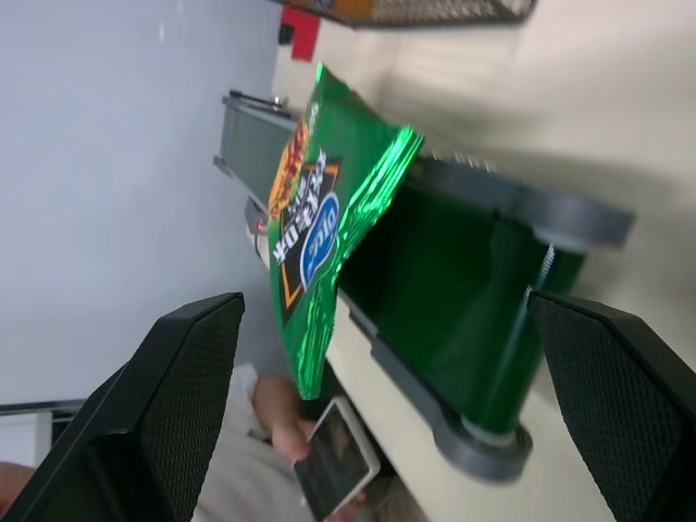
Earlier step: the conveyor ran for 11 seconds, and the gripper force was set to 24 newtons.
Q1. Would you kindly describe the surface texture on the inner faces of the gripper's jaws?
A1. They have a fine, grid-like textured pattern.

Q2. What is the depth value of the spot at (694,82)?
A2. 6.6 inches.

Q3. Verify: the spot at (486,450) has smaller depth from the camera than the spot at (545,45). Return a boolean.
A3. True

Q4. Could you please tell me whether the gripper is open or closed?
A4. The gripper is open, with its two jaws spread wide apart.

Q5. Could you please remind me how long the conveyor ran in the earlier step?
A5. 11 seconds

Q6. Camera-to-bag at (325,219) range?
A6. 8.4 inches.

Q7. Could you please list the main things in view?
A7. Gripper jaws, a shiny packet, a conveyor belt, a person's hand holding a phone-like device, and part of a basket.

